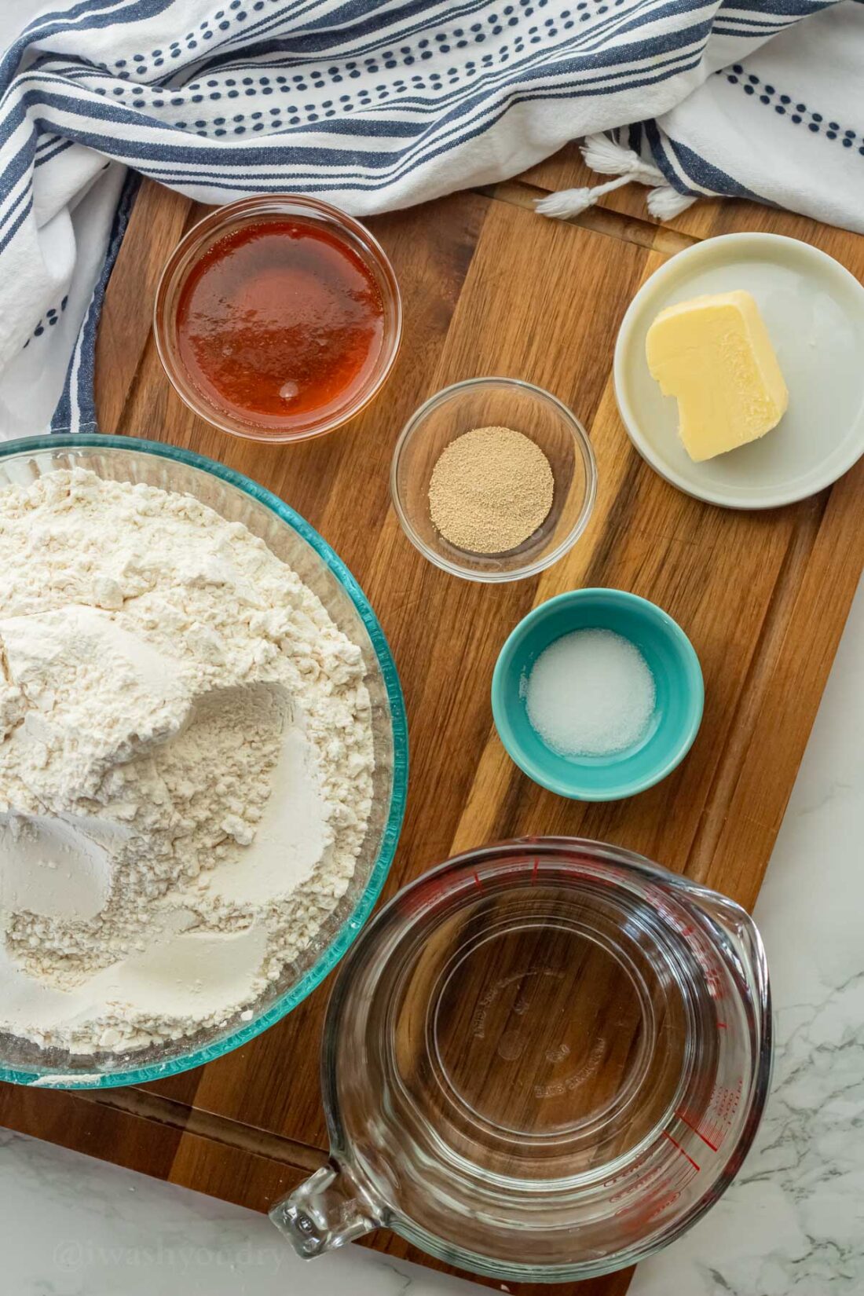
Operator: What does the glass measuring cup measure across? Use centimeters. No need to be exact. Leave out the unit.
Robot: 16
Operator: From where this photo was taken, how far away is the teal ceramic bowl at 666,707? Use centimeters. No need to be exact. Leave out the unit.
Robot: 61
Operator: How wide does the hand have to open to take the stick of butter? Use centimeters. No need to be exact. Leave out the unit.
Robot: 4
Operator: What is the depth value of the stick of butter? Use centimeters. No need to be exact. Leave out the unit.
Robot: 59
Operator: Planning a pinch grasp: is the teal ceramic bowl at 666,707 narrower than the 4 centimetres finger gap? Answer yes or no.
Robot: No.
Operator: Compute the depth of the glass measuring cup in camera coordinates. Use centimeters. No need to be exact. Leave out the unit.
Robot: 60
Operator: Estimate the distance that separates the stick of butter at 718,372 and the teal ceramic bowl at 666,707. Use centimeters. No need to be exact. Leave out the unit.
Robot: 13
